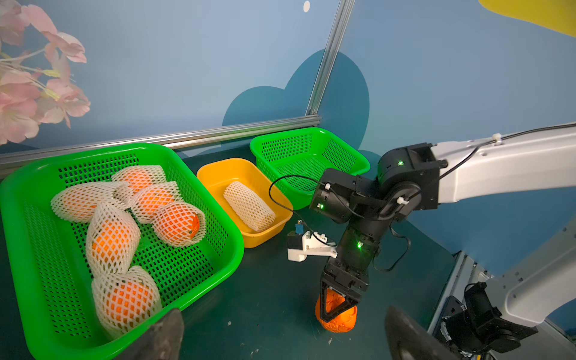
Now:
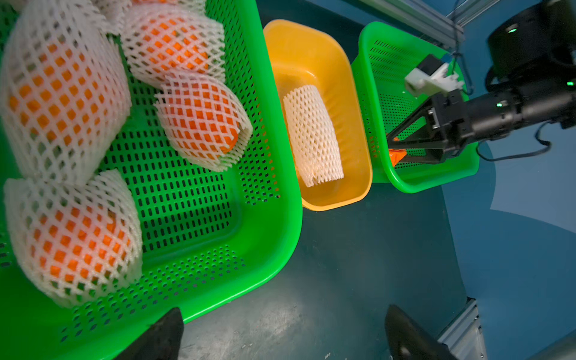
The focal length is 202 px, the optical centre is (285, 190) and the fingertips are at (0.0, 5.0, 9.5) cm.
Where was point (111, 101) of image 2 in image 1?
[130, 235]
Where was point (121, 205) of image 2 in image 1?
[145, 279]
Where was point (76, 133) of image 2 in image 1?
[116, 254]
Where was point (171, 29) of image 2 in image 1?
[152, 193]
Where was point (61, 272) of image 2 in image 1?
[121, 318]
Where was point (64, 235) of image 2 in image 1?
[119, 298]
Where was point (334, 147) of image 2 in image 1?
[262, 203]
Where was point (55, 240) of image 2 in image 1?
[115, 302]
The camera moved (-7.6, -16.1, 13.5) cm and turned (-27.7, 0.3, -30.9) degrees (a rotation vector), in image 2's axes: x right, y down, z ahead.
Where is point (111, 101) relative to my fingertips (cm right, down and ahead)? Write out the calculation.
Same point in image 1: (130, 235)
Lens distortion: small, but non-square pixels can throw off triangulation
Depth ≈ 16.8 cm
Right of the camera ≈ -14.5 cm
Down from the camera ≈ -7.0 cm
Offset = (right, down, depth) − fingertips = (-14.5, -7.0, 16.8) − (0.0, 5.0, 9.5) = (-14.5, -12.0, 7.3) cm
Between the fingers? no
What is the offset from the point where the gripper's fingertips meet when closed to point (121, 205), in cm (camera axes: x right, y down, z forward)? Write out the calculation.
Same point in image 1: (145, 279)
Lens distortion: small, but non-square pixels can throw off triangulation
Depth ≈ 17.3 cm
Right of the camera ≈ -14.1 cm
Down from the camera ≈ 1.1 cm
Offset = (right, down, depth) − fingertips = (-14.1, 1.1, 17.3) − (0.0, 5.0, 9.5) = (-14.1, -3.9, 7.8) cm
Between the fingers? no
